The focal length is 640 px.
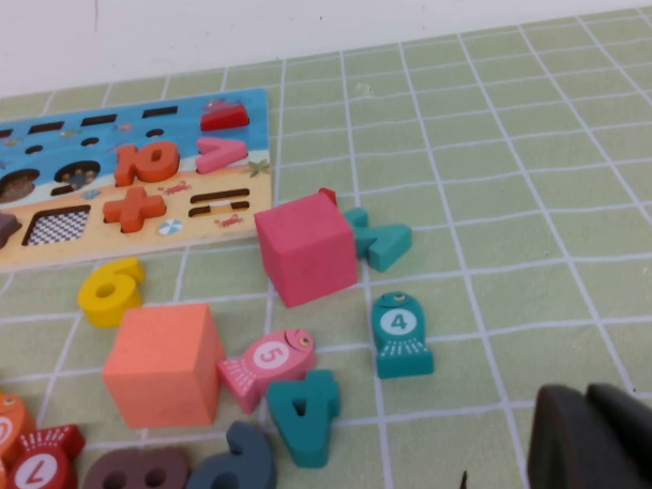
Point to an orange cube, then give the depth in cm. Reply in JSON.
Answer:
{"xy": [164, 364], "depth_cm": 24.9}

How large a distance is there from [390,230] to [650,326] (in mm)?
124

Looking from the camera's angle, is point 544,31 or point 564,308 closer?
point 564,308

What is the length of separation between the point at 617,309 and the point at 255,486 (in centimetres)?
17.5

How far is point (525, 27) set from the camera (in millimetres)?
530

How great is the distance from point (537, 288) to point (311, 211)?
0.112 metres

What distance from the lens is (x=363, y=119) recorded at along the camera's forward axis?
44.3 cm

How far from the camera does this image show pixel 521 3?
1.716 ft

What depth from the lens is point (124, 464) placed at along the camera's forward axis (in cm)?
24.4

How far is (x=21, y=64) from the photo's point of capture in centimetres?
54.5

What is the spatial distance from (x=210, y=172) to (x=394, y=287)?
16.4 centimetres

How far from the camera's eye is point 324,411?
24.9 centimetres

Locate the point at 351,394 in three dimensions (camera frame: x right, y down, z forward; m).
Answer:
(0.011, 0.063, 0.269)

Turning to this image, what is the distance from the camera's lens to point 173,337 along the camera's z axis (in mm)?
259

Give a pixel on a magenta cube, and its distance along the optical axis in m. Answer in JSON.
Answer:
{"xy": [306, 248], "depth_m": 0.294}

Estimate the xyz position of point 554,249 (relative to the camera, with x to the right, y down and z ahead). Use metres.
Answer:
(0.113, 0.003, 0.325)

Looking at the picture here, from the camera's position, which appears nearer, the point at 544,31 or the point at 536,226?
the point at 536,226

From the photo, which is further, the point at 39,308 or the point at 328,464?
the point at 39,308

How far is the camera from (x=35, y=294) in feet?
1.124
